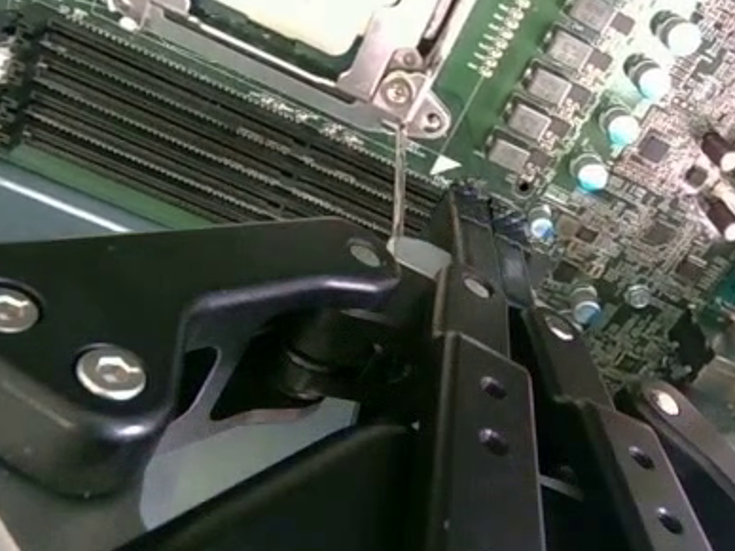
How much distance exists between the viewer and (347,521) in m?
0.073

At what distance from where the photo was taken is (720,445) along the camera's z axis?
10.7cm

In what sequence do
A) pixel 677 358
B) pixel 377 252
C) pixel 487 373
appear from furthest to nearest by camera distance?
pixel 677 358 → pixel 377 252 → pixel 487 373

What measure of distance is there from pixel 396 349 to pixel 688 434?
4.5cm

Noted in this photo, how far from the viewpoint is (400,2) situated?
182 mm

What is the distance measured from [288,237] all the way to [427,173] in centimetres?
11.0

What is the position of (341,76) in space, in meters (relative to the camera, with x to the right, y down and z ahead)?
(-0.006, -0.050, 0.191)

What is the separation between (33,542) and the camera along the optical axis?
0.218 feet

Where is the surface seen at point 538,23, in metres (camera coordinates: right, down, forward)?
(0.043, -0.064, 0.188)

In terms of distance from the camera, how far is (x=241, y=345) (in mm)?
98

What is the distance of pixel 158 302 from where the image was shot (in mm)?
84

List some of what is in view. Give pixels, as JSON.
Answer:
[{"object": "thin wire lever", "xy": [402, 167]}]

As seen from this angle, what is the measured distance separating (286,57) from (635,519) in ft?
0.487

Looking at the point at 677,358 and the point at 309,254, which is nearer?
the point at 309,254

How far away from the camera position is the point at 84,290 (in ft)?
0.266

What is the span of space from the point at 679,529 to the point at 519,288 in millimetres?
58

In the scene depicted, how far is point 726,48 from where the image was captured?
7.39 inches

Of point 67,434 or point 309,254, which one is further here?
point 309,254
